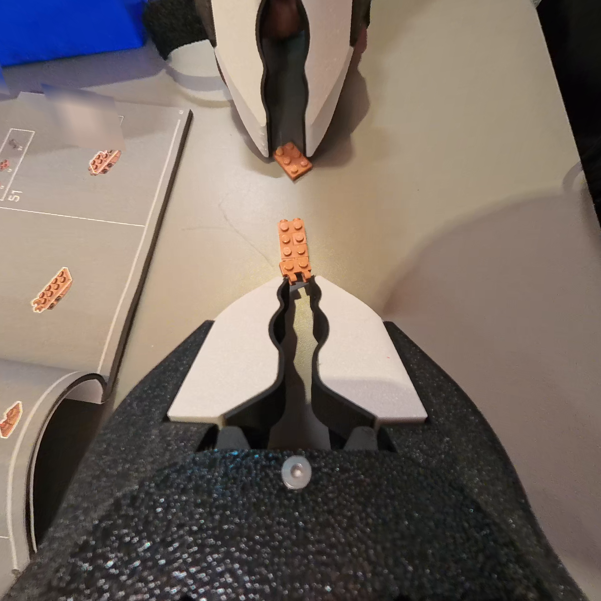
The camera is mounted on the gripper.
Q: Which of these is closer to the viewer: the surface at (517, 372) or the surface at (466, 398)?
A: surface at (466, 398)
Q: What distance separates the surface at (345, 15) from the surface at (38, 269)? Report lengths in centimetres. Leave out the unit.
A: 21.9
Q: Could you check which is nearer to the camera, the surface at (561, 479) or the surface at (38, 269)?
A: surface at (561, 479)
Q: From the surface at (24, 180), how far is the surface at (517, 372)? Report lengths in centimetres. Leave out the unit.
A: 32.4
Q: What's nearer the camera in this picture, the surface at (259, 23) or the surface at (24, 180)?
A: surface at (259, 23)
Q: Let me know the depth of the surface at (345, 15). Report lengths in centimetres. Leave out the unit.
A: 12.4
